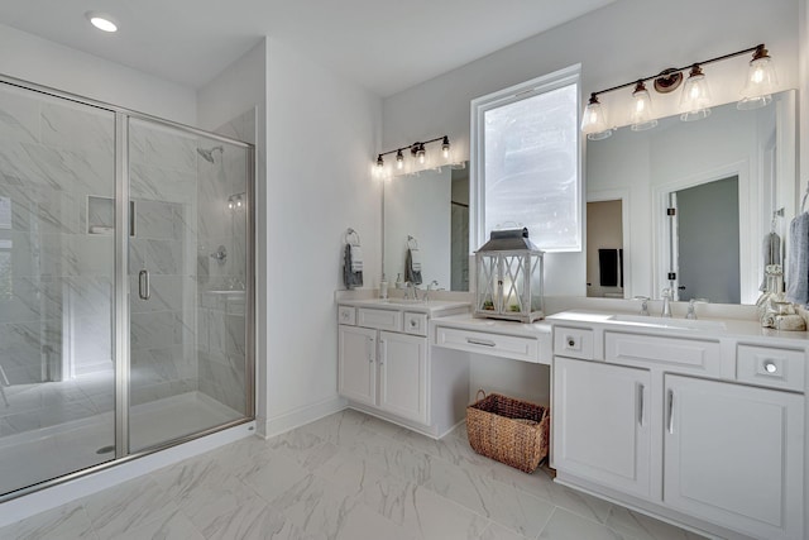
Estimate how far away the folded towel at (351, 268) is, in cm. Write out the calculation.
Edge pixels: (350, 243), (351, 289)
True size: about 38.2 cm
Apparent size = sqrt((351 - 350)^2 + (289 - 243)^2) = 46 px
Focal length: about 370 px
Depth = focal length * true size / apparent size = 370 * 38.2 / 46 = 307.3 cm
